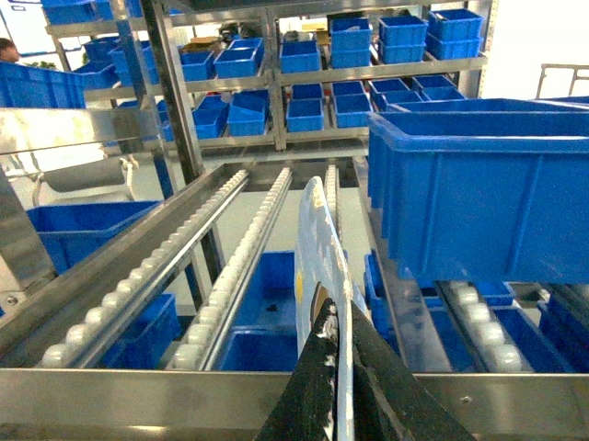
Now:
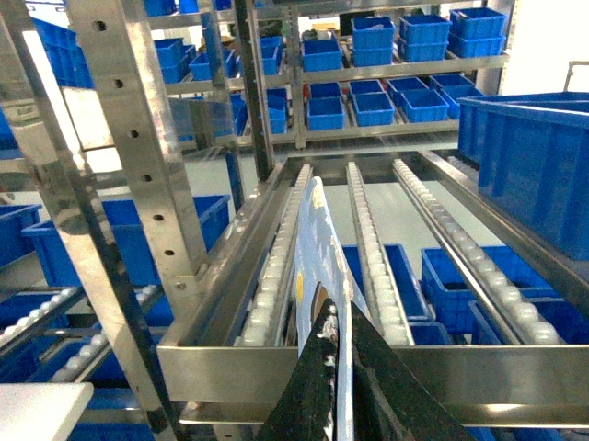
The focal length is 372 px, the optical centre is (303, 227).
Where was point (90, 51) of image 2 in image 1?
out of view
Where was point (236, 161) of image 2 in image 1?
[165, 166]
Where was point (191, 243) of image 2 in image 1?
[19, 259]
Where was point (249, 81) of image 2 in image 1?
[167, 90]
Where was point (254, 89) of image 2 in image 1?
[172, 98]
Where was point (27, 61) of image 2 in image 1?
out of view
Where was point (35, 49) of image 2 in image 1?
out of view
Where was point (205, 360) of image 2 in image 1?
out of view
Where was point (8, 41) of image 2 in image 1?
out of view
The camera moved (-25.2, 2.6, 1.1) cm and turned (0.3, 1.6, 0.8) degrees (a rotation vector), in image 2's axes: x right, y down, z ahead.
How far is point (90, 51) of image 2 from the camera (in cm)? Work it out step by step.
In image 1: out of view, so can't triangulate
Estimated depth ~ 34.7 cm
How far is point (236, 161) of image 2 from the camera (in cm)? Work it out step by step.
In image 1: (165, 166)
Lens distortion: small
With the camera's turn undone = (165, 166) rotated by (-0.3, -1.6, -0.8) degrees = (152, 169)
Disparity in x = 152 - 236 = -84 px
Pixels from centre = 152 - 303 = -151 px
Depth = (focal length * move right - pixels from centre * move ahead) / disparity = (372 * (-25.2) - (-151) * 1.1) / (-84) = (-9374.4 - (-166.1)) / (-84) = -9208.3 / (-84) = 109.6 cm
